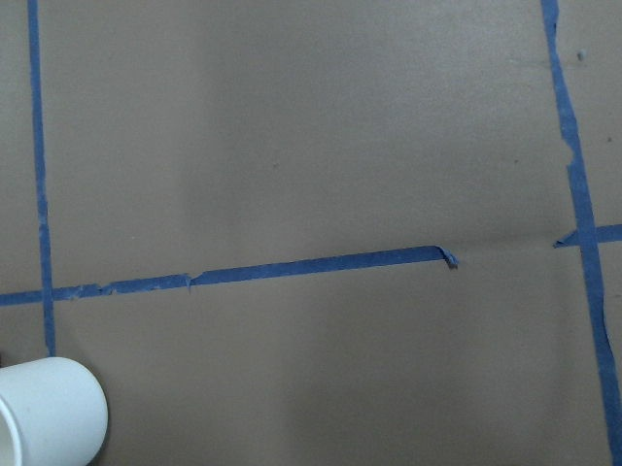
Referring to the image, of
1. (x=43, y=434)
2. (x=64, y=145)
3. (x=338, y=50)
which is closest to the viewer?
(x=43, y=434)

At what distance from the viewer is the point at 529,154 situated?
0.28 m

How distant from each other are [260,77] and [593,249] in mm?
250

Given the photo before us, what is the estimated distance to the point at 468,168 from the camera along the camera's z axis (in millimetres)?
293

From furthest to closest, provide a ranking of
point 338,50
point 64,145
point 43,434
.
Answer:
point 64,145 → point 338,50 → point 43,434

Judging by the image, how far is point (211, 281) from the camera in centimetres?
32.9

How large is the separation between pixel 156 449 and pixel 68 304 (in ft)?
0.43

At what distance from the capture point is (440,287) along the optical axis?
0.958ft

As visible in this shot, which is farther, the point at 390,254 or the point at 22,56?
the point at 22,56

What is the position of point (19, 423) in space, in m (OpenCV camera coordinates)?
(-0.170, 0.112, 0.261)

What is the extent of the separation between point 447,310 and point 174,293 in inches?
7.69

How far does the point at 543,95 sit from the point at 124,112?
30.3 centimetres

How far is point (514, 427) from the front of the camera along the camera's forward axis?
0.908 ft

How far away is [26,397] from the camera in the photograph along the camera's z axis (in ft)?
0.91

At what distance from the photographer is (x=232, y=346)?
0.32 meters

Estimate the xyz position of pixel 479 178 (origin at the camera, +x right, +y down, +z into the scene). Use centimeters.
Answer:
(10.8, -3.5, 29.1)

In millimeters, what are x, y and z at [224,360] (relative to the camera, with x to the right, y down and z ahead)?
(-63, 93, 323)

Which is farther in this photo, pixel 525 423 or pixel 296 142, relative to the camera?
pixel 296 142

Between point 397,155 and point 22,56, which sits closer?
point 397,155

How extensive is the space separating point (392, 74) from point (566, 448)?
26.1cm

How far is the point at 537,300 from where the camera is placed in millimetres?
278

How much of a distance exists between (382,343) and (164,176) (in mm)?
202

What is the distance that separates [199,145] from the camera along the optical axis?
1.110 ft
